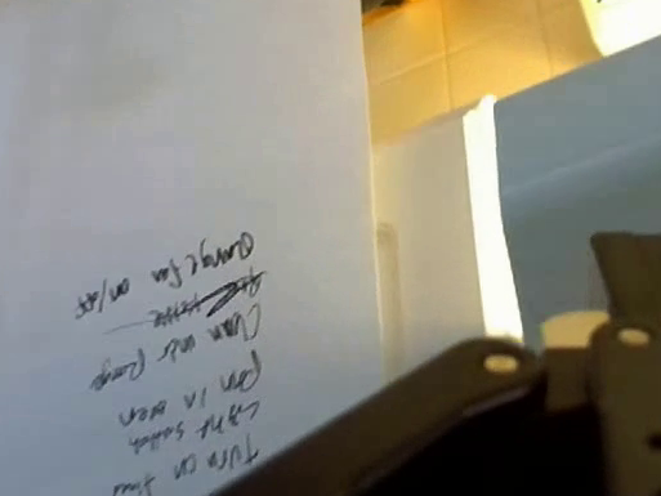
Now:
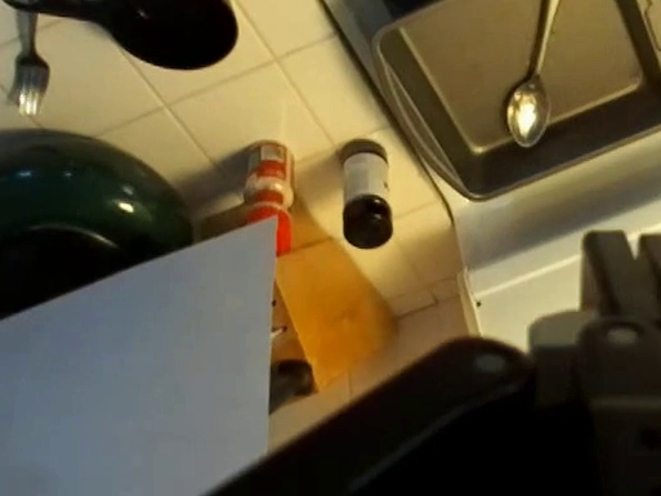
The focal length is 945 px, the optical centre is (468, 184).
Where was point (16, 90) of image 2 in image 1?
out of view
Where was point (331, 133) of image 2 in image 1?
out of view
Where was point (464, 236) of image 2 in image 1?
out of view
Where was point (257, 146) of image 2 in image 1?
out of view
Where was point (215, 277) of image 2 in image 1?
out of view
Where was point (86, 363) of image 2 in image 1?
out of view
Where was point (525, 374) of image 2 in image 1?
on the gripper
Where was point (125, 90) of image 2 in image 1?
out of view
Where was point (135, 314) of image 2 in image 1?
out of view
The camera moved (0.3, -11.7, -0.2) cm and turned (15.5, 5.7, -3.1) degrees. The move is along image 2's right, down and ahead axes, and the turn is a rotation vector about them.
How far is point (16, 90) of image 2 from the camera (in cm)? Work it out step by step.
Same point in image 1: out of view, so can't triangulate
Depth ≈ 80.2 cm
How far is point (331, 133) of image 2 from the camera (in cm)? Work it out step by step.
Same point in image 1: out of view, so can't triangulate
Depth ≈ 89.2 cm
